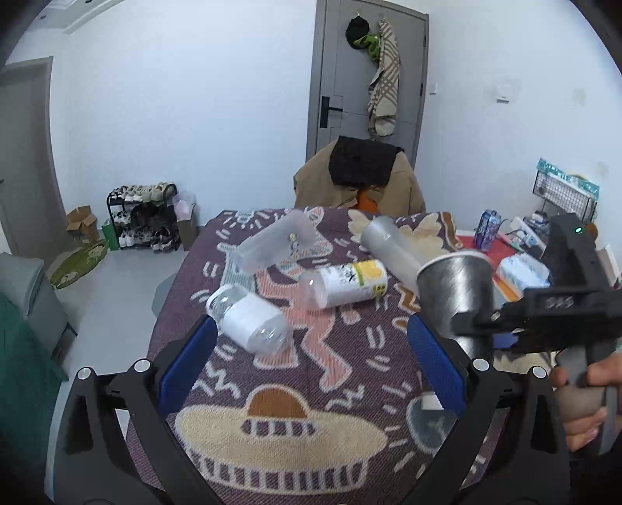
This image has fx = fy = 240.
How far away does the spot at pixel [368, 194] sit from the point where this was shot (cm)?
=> 103.2 centimetres.
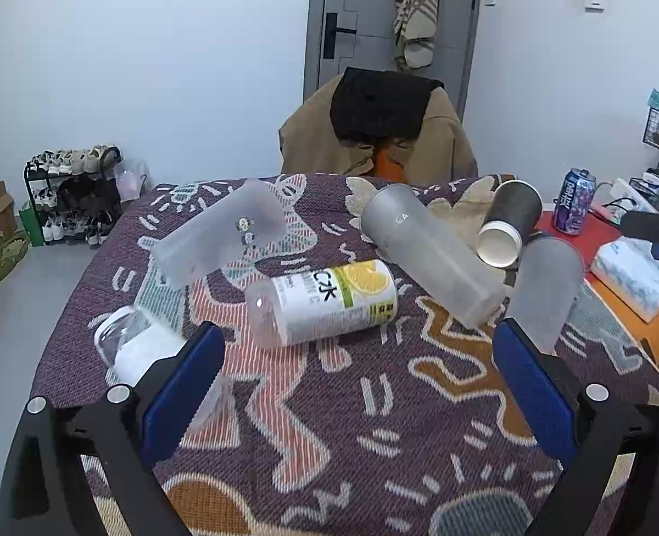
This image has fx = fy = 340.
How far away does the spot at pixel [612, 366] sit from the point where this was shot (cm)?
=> 26.8 centimetres.
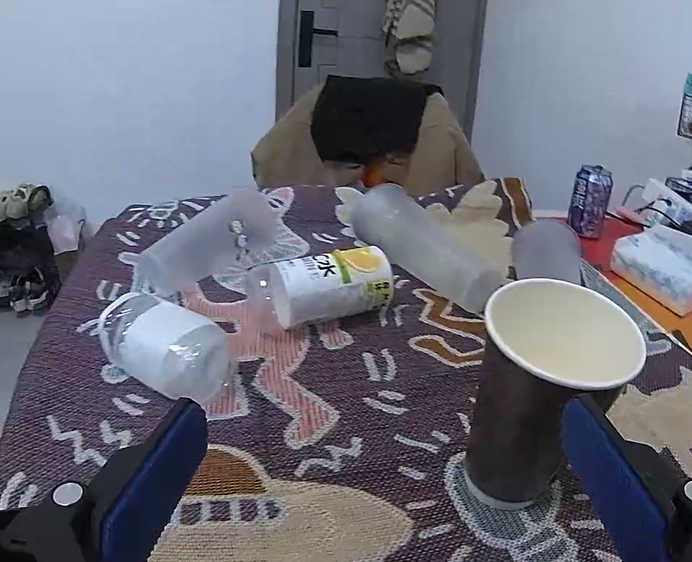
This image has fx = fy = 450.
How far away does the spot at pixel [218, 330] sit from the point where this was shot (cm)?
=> 32.8 centimetres.
